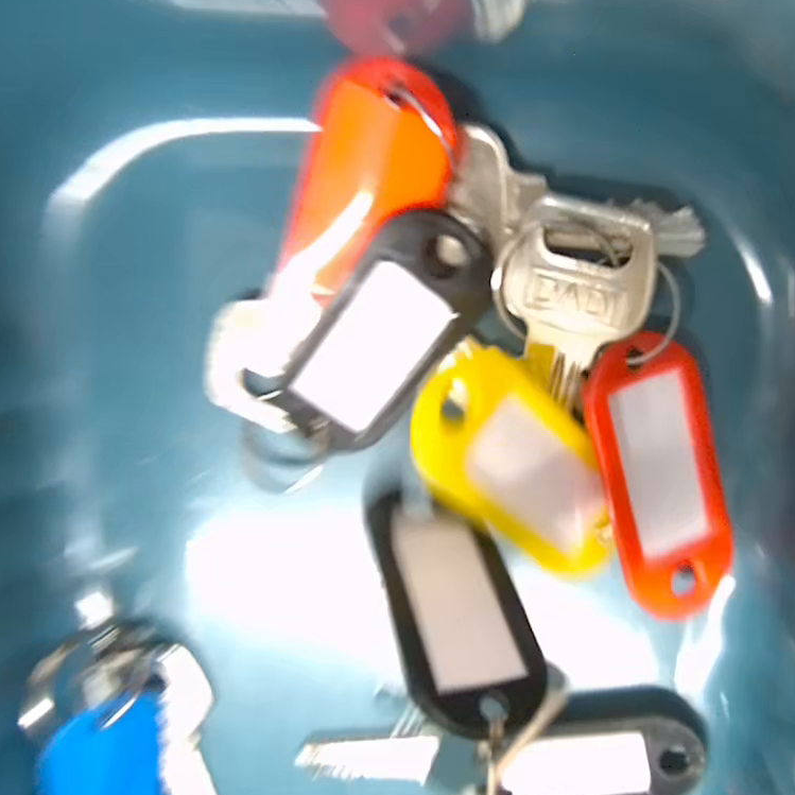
(1) Which way should I push the black-tagged key seen at column 412, row 301 to get it farther from the red-tagged key seen at column 645, row 391: left or right, from the camera's view? Return JSON.
Solution: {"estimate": "left"}
(2) To push the red-tagged key seen at column 645, row 391 away from the black-tagged key seen at column 412, row 301, should I put my hand on the left or right side of the red-tagged key seen at column 645, row 391, as seen from the camera? Return JSON.
Solution: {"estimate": "left"}
